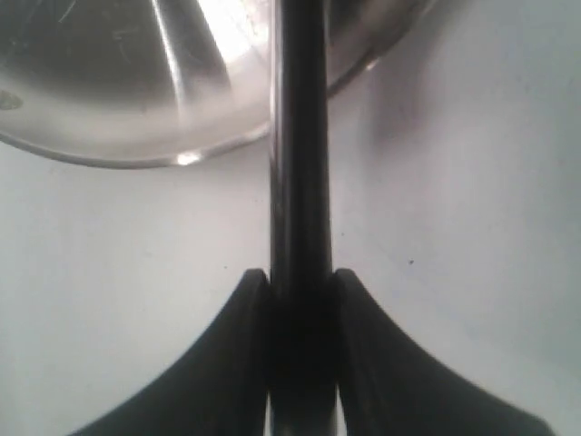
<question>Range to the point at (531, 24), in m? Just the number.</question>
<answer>0.116</answer>
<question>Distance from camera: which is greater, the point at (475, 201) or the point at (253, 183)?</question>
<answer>point at (253, 183)</answer>
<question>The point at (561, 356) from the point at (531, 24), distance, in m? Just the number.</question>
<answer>0.098</answer>
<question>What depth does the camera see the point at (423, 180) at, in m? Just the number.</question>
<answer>0.135</answer>
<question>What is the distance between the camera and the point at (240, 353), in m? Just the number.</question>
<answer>0.076</answer>
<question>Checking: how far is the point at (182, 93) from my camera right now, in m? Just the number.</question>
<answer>0.147</answer>
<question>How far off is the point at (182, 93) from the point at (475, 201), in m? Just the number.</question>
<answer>0.097</answer>
